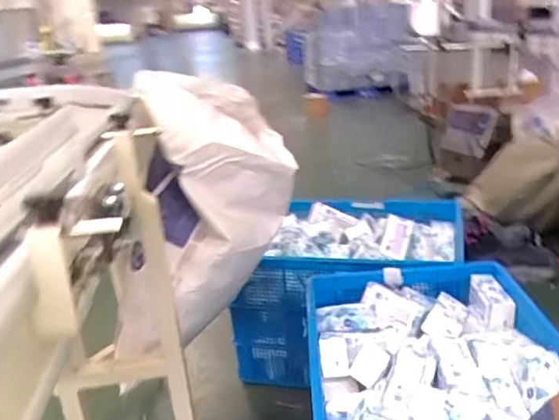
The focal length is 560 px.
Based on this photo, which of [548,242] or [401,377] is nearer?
[401,377]

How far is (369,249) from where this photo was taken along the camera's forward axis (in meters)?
1.710

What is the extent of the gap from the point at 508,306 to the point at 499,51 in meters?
1.531

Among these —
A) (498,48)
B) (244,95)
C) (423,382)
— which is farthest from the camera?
(498,48)

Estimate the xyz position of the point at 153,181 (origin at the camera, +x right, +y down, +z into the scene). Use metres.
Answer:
(-0.288, -0.066, 1.303)

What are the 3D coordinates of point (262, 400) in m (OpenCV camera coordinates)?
(-0.052, 0.583, 1.723)

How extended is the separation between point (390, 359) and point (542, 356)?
0.320 m

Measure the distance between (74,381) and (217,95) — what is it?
669 millimetres

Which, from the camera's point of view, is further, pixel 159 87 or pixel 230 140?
pixel 230 140

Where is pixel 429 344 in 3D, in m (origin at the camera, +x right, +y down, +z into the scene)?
(0.352, 0.314, 1.292)

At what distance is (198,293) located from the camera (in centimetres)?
133.0

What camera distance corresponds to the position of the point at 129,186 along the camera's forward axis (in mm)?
995

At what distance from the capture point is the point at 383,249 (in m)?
1.690

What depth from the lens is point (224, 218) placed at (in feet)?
4.399

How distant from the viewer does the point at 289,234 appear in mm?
1736

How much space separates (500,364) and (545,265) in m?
1.308

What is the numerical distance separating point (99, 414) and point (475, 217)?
5.515 ft

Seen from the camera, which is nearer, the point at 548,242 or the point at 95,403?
the point at 95,403

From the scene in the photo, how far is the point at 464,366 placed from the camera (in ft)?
3.975

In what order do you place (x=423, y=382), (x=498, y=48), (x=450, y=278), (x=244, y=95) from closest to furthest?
1. (x=423, y=382)
2. (x=244, y=95)
3. (x=450, y=278)
4. (x=498, y=48)

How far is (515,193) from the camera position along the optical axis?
2410 millimetres

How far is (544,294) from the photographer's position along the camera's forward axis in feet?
6.938

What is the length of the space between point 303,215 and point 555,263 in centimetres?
107.6
